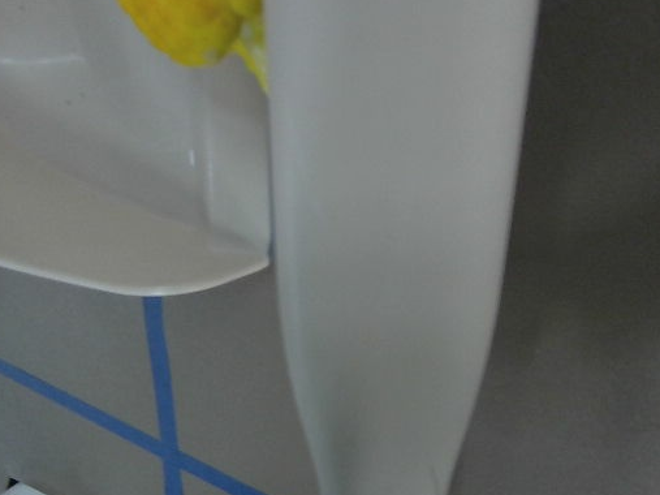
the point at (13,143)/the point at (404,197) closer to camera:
the point at (404,197)
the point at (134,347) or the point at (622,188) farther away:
the point at (134,347)
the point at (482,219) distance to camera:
10.4 cm
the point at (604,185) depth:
13.0 cm
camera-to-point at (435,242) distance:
10.2 cm
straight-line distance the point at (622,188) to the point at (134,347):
18.8 cm
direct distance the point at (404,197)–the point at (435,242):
1.0 cm
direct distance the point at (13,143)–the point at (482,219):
18.4 cm
